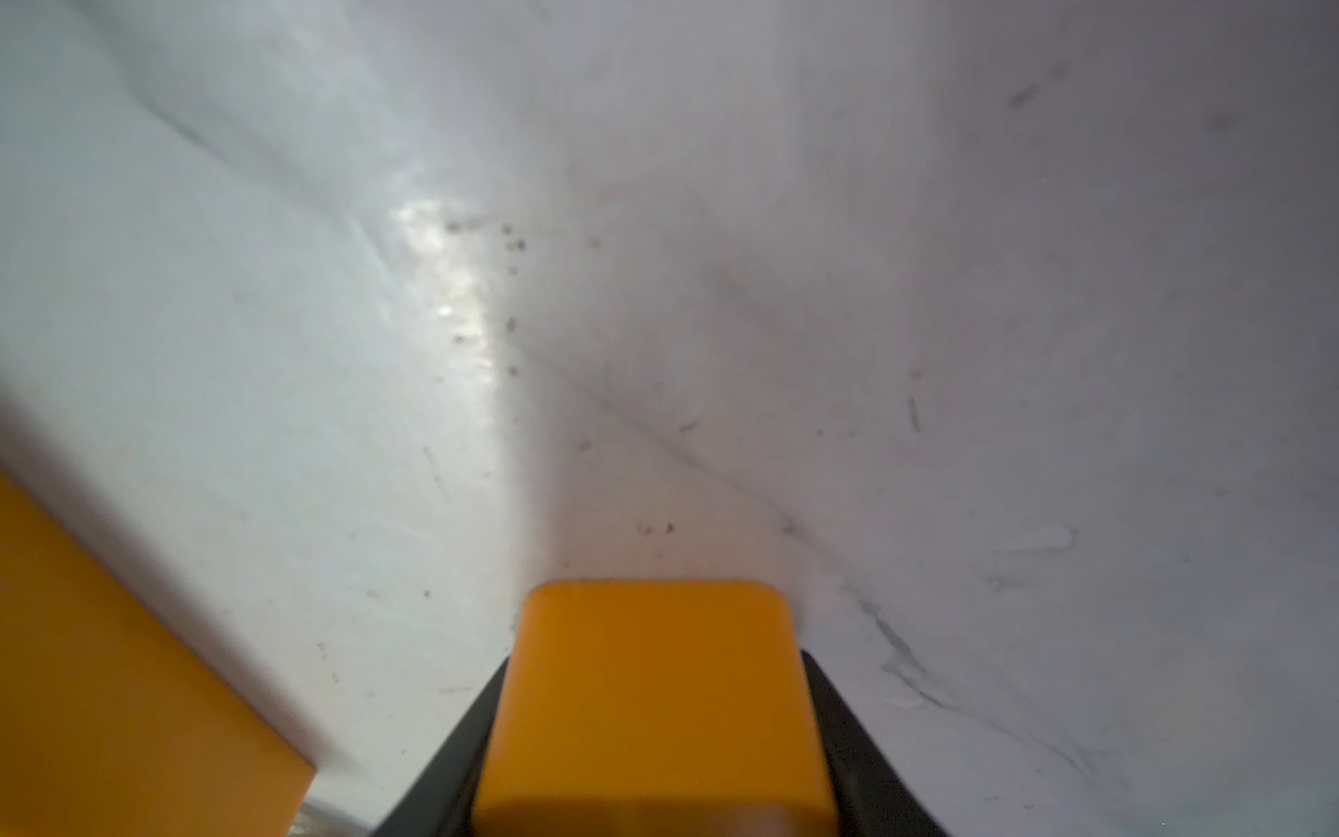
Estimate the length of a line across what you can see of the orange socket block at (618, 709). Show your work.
True size ~ 4.6 cm
Edges: (498, 709), (813, 709)
Size in the image = 813 - 498 = 315 px
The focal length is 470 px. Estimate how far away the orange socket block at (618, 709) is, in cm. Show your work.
Depth = focal length * true size / size in the image = 470 * 4.6 / 315 = 6.9 cm
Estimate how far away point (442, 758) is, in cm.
6.8
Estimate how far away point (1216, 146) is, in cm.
4.3
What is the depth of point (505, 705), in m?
0.069
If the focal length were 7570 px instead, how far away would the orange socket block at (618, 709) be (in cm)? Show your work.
Depth = focal length * true size / size in the image = 7570 * 4.6 / 315 = 110.5 cm
